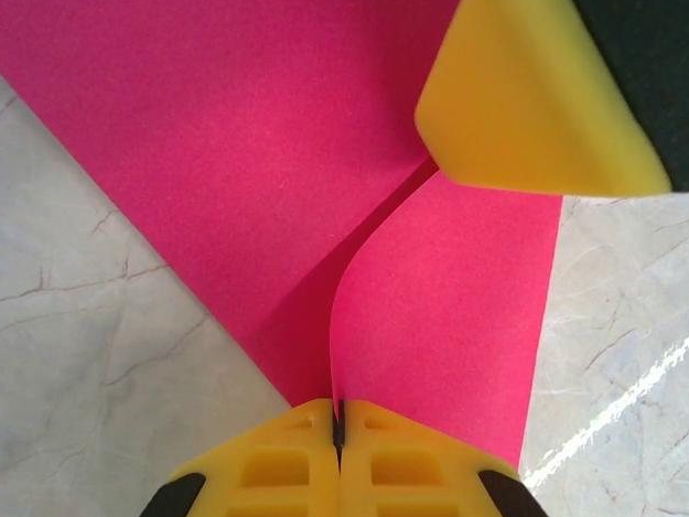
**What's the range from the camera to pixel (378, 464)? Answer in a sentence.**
It's roughly 2.8 inches from the lens.

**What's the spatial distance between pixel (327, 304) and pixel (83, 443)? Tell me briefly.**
Estimated: 2.2 inches.

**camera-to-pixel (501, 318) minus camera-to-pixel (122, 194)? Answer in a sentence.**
That's about 0.8 inches.

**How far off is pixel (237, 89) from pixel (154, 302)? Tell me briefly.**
Roughly 1.8 inches in a straight line.

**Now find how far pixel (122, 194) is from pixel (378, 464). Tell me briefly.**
Looks like 2.6 inches.

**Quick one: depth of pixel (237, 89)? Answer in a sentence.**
I'd say 3.3 inches.

